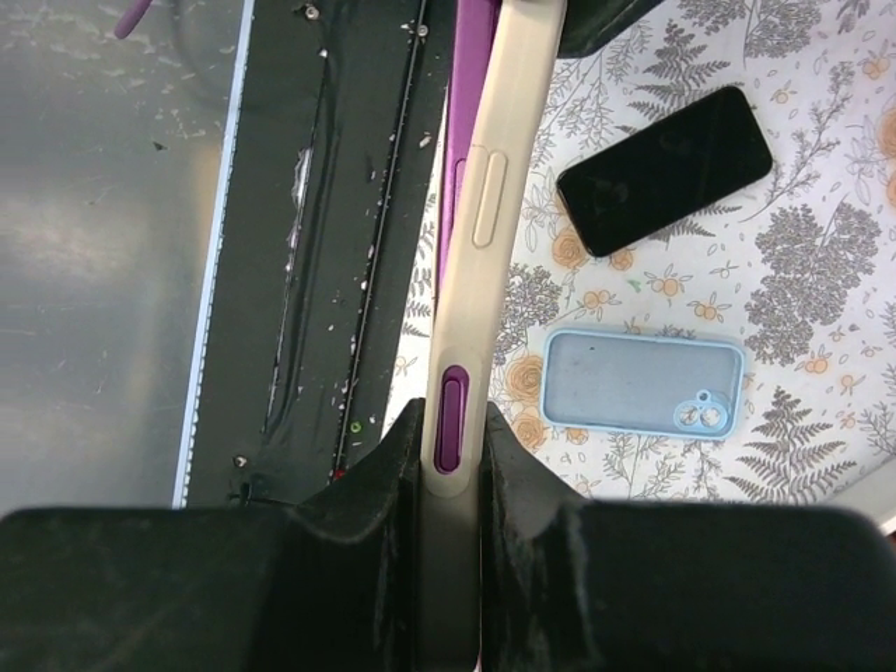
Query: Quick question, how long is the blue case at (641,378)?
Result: ~153mm
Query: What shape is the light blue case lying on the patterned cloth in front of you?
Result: Rectangular with rounded corners
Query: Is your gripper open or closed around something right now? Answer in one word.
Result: Closed
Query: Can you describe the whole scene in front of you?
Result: My dark gripper is holding a cream-coloured phone case edge-on, with something purple visible behind it. To the right, a black phone and a light blue phone case lie on a white cloth printed with plants and orange flowers. To the left there is a dark strip with bits of debris on it and a shiny grey surface.
